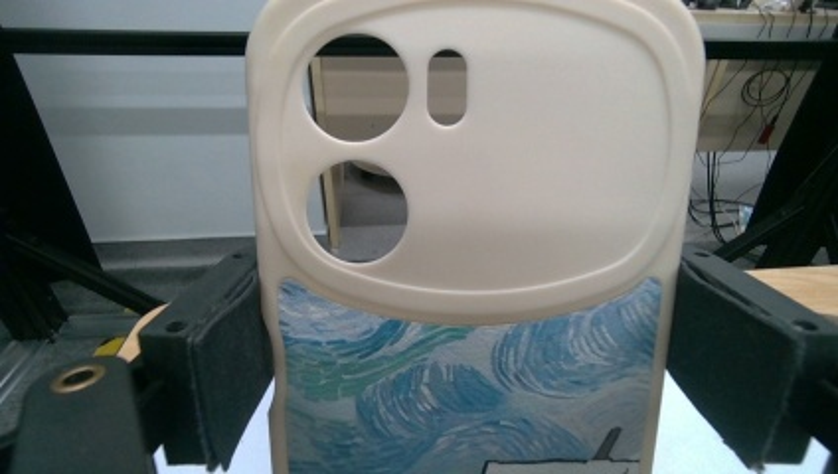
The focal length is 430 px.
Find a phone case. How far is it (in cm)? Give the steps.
Position in the image: (465, 245)
Edges: (257, 236), (682, 236)
Size in the image = 682 - 257 = 425 px
Actual size ≈ 7.4 cm
Distance = focal length × actual size / size in the image = 430 × 7.4 / 425 = 7.5 cm
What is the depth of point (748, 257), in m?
1.377
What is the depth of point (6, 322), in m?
1.066
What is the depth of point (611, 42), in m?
0.067
